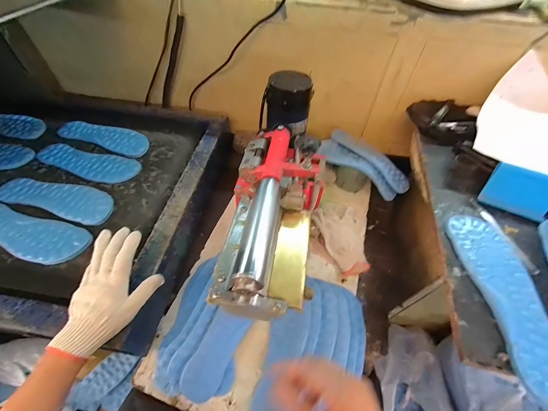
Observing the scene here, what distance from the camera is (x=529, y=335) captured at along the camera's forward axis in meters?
0.320

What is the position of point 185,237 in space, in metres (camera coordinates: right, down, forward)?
(-0.185, 0.066, 0.528)

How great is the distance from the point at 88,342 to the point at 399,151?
2.616 feet

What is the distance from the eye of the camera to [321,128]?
73.3cm

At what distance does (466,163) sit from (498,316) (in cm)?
31.2

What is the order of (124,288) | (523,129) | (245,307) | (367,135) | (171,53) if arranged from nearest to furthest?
(245,307) < (124,288) < (523,129) < (171,53) < (367,135)

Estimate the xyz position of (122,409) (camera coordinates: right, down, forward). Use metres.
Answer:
(-0.252, 0.340, 0.421)

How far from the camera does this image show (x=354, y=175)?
2.151 feet

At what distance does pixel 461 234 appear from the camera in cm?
41.9

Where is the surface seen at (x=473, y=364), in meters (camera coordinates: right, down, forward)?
(0.245, 0.195, 0.312)

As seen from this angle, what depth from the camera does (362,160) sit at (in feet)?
2.084

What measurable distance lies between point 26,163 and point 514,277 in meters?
0.963

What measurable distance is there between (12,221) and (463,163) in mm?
890

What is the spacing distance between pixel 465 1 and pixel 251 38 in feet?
1.416

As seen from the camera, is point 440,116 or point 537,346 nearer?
point 537,346

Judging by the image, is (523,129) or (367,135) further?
(367,135)

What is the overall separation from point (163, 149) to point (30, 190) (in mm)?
276

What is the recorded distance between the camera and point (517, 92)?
531 mm

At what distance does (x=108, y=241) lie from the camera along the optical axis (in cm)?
40.4

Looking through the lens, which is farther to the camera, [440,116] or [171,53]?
[171,53]

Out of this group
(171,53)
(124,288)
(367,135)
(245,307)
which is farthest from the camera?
(367,135)

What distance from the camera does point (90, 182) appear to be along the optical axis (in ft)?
1.829

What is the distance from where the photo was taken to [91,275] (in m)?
0.378
